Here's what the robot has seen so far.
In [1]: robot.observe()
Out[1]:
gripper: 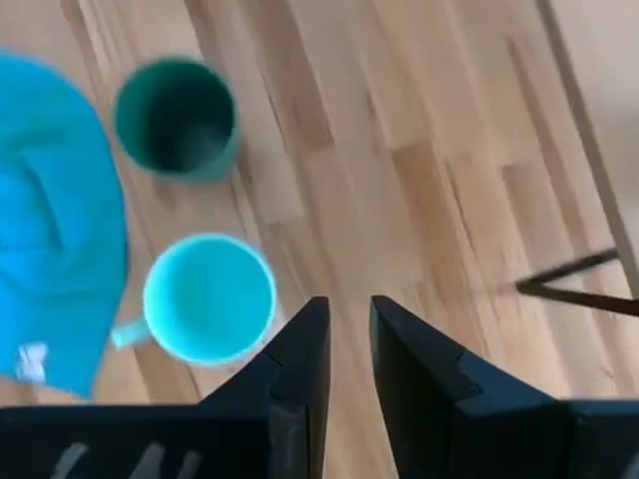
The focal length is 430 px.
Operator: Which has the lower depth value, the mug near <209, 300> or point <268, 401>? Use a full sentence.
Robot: Between the mug near <209, 300> and point <268, 401>, the lens is nearest to point <268, 401>.
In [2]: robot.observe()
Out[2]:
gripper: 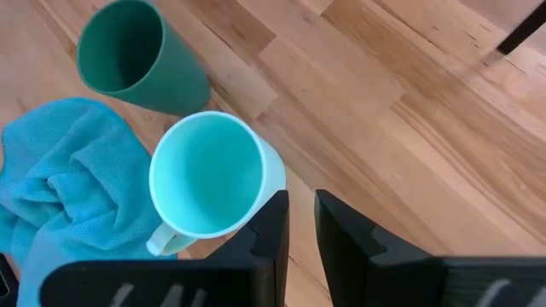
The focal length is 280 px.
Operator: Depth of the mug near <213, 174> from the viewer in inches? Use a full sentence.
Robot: Seen from the camera, the mug near <213, 174> lies at a depth of 10.6 inches.
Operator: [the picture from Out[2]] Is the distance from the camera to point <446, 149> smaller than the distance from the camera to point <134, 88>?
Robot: no
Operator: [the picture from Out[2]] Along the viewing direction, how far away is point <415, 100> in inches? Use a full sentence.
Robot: Point <415, 100> appears at a camera distance of 10.0 inches.
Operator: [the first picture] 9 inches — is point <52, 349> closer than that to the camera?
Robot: no
